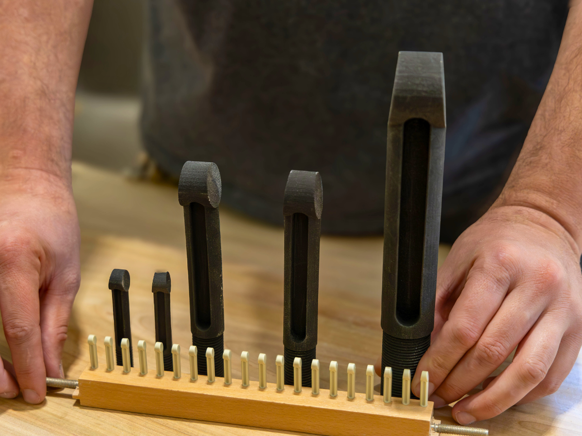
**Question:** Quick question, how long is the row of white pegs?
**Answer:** About 0.209 metres.

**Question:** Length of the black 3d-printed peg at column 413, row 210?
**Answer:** About 0.193 metres.

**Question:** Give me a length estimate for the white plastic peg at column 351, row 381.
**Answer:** About 0.021 metres.

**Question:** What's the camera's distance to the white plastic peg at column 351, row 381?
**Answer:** About 0.511 metres.

